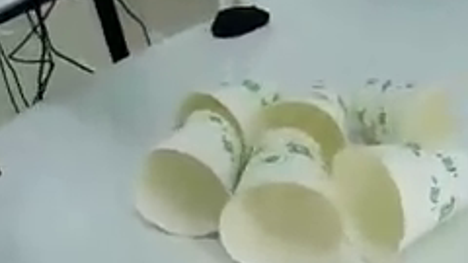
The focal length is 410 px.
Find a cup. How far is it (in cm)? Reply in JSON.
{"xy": [188, 176], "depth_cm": 26.6}
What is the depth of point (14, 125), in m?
0.510
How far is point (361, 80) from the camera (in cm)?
42.8
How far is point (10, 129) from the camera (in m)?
0.501
